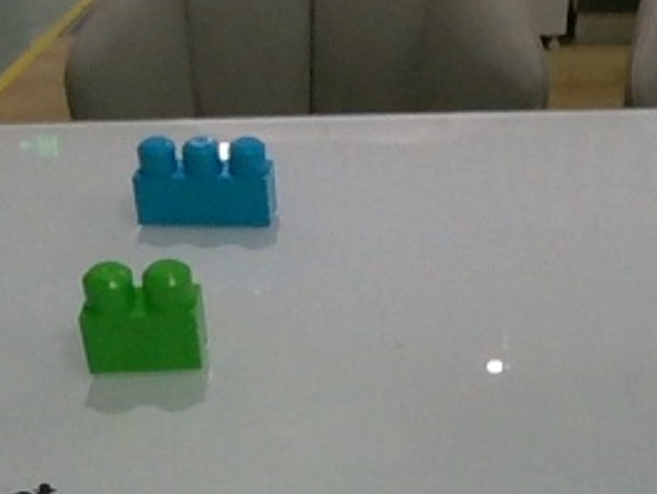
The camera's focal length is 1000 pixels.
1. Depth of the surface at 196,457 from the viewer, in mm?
495 mm.
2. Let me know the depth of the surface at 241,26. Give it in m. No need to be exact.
1.01 m.
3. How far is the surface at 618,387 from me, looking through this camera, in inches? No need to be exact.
21 in.
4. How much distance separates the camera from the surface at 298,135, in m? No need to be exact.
0.88 m.
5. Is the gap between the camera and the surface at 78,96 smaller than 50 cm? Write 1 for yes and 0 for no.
0
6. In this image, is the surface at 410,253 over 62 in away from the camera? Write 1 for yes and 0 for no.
0
